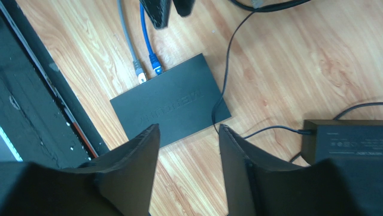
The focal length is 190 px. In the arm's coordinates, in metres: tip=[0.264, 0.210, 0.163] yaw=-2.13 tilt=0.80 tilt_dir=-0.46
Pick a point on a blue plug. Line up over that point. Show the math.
Blue plug: at (155, 67)
Spot straight below the gripper: (199, 110)
Offset right in the picture ≈ -0.064 m
Offset up in the picture ≈ 0.063 m
Picture right, in the arm's axes = (cos(yaw), sin(yaw)) = (cos(-2.13), sin(-2.13)) = (-0.531, -0.848)
Picture up, in the arm's axes = (-sin(yaw), cos(yaw)) = (0.848, -0.531)
Move = offset right × picture right + offset up × picture up = -0.064 × (-0.531, -0.848) + 0.063 × (0.848, -0.531) = (0.087, 0.021) m
New position = tip + move = (0.264, 0.210) + (0.087, 0.021) = (0.351, 0.231) m
Distance to move = √(0.087² + 0.021²) = 0.089 m
Lined up to begin with (within 0.02 m)? 0.089 ≥ 0.02, so no
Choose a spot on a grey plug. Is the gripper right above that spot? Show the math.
Grey plug: at (140, 74)
Spot straight below the gripper: (199, 110)
Offset right in the picture ≈ -0.091 m
Offset up in the picture ≈ 0.054 m
Picture right, in the arm's axes = (cos(yaw), sin(yaw)) = (cos(-2.13), sin(-2.13)) = (-0.531, -0.848)
Picture up, in the arm's axes = (-sin(yaw), cos(yaw)) = (0.848, -0.531)
Move = offset right × picture right + offset up × picture up = -0.091 × (-0.531, -0.848) + 0.054 × (0.848, -0.531) = (0.094, 0.048) m
New position = tip + move = (0.264, 0.210) + (0.094, 0.048) = (0.358, 0.258) m
Distance to move = √(0.094² + 0.048²) = 0.106 m
Lined up (within 0.02 m)? 0.106 ≥ 0.02, so no
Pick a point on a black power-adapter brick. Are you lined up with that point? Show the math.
Black power-adapter brick: at (341, 139)
Spot straight below the gripper: (199, 110)
Offset right in the picture ≈ 0.184 m
Offset up in the picture ≈ -0.035 m
Picture right, in the arm's axes = (cos(yaw), sin(yaw)) = (cos(-2.13), sin(-2.13)) = (-0.531, -0.848)
Picture up, in the arm's axes = (-sin(yaw), cos(yaw)) = (0.848, -0.531)
Move = offset right × picture right + offset up × picture up = 0.184 × (-0.531, -0.848) + (-0.035) × (0.848, -0.531) = (-0.127, -0.137) m
New position = tip + move = (0.264, 0.210) + (-0.127, -0.137) = (0.137, 0.073) m
Distance to move = √((-0.127)² + (-0.137)²) = 0.187 m
Lined up (within 0.02 m)? 0.187 ≥ 0.02, so no
